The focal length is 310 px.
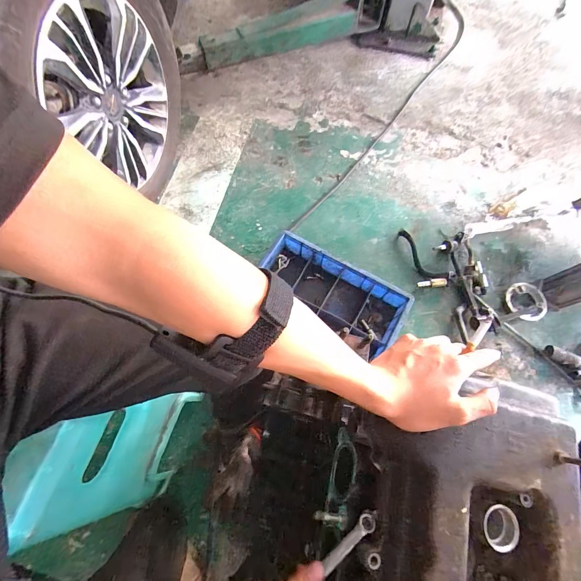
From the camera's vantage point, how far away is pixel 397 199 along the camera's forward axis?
3.626ft

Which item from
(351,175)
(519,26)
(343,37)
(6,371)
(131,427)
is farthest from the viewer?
(519,26)

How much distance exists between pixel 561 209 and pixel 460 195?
0.34m

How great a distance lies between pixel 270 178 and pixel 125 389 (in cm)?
88.6

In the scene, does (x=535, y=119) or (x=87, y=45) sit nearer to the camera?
(x=87, y=45)

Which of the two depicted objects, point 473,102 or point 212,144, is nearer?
point 212,144

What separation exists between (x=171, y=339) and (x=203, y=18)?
1.65m

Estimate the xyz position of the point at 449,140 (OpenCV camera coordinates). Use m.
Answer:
(0.624, -0.592, 1.218)

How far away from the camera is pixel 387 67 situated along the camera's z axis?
1300 millimetres

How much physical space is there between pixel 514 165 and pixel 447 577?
1.37 metres

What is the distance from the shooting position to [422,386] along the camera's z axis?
0.924ft

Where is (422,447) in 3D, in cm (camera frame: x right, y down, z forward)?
(12.5, 14.8, 29.3)

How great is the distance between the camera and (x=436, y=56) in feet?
4.52

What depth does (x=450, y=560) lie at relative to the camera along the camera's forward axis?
25.7cm

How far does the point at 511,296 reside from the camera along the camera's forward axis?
38.04 inches

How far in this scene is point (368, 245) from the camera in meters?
1.03

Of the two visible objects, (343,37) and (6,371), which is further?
(343,37)

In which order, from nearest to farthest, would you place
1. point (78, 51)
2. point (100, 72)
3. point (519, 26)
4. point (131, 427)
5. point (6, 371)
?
point (6, 371)
point (131, 427)
point (78, 51)
point (100, 72)
point (519, 26)

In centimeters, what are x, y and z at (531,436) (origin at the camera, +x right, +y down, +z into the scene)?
(22.7, 13.8, 29.1)

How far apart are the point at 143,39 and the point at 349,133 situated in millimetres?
731

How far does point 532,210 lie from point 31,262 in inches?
54.28

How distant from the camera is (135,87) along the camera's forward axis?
80.8 centimetres

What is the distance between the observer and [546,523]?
0.890ft
